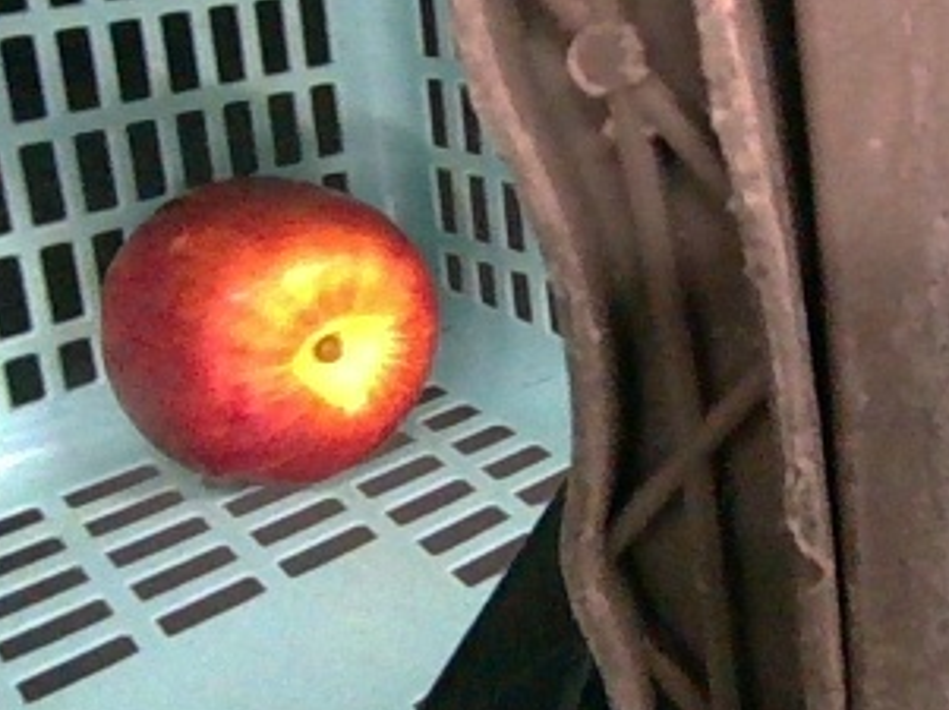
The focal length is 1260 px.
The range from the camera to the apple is 11.2 inches.
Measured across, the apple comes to 3.1 inches.
